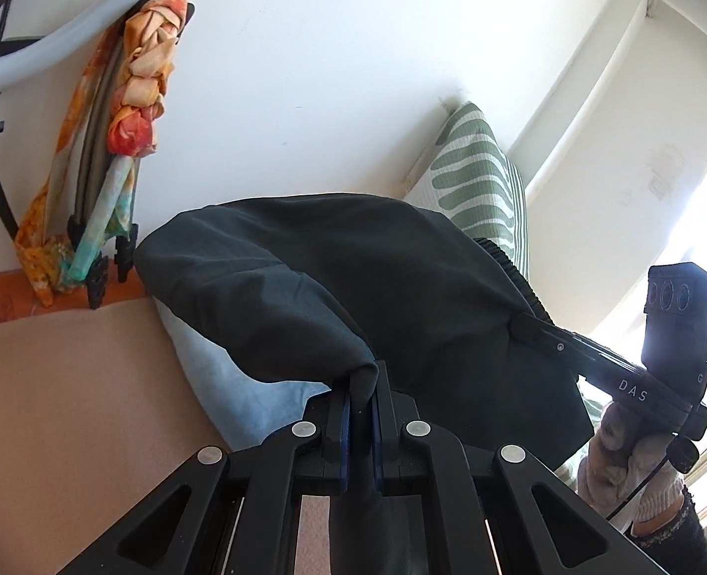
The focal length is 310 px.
Prompt: How far from the surface at [313, 105] is the surface at [384, 70]? (in millimetres)
Response: The surface at [384, 70] and the surface at [313, 105] are 108 mm apart.

Prompt: How far from the surface at [187, 338] is the surface at [153, 404]? (in millimetres)
Response: The surface at [153, 404] and the surface at [187, 338] are 70 mm apart.

Prompt: How far from the surface at [211, 53] is the surface at [294, 476]? (in millimetres)
Response: The surface at [294, 476] and the surface at [211, 53] are 294 mm apart.

Prompt: How far away does the surface at [211, 53] sit from the point where this was shot? (in millimetres)
Response: Looking through the camera, the surface at [211, 53] is about 185 mm away.

Prompt: The surface at [294, 476] and the surface at [153, 404]: which one is nearer to the camera?
Response: Out of the surface at [294, 476] and the surface at [153, 404], closest to the camera is the surface at [294, 476].

